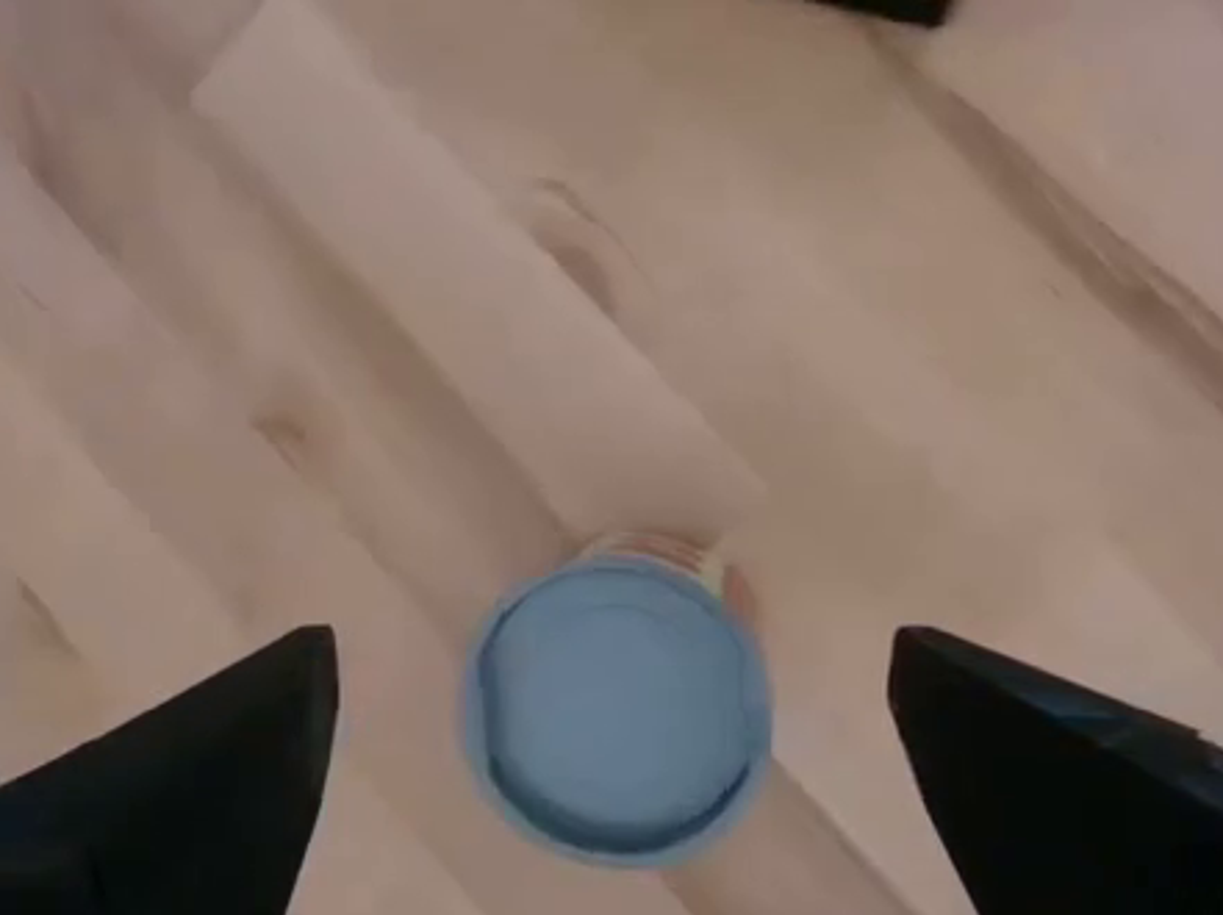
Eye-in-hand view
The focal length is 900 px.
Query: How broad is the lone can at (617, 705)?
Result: 2.5 in
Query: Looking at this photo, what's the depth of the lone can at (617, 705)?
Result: 7.0 in
